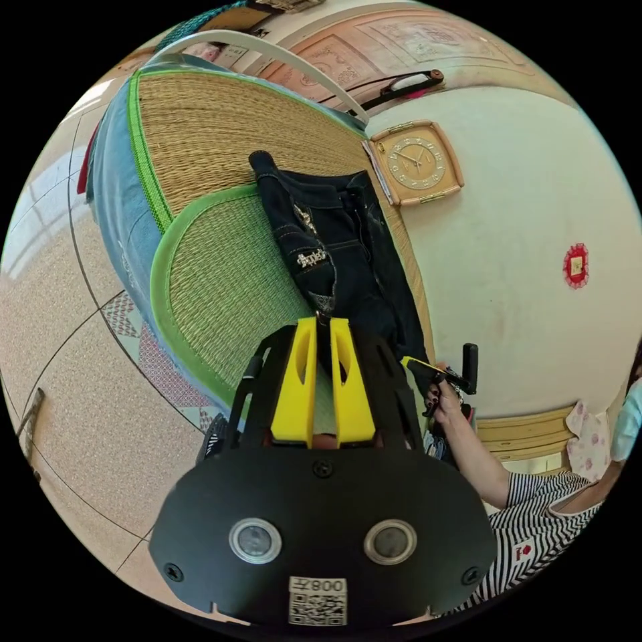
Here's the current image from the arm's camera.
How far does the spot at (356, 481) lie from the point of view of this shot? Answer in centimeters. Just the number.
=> 4.4
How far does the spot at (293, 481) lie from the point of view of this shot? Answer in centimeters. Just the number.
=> 4.4
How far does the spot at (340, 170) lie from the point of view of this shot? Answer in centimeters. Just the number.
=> 48.8
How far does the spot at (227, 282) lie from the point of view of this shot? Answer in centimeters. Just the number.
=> 21.9
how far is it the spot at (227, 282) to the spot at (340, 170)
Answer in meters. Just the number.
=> 0.557
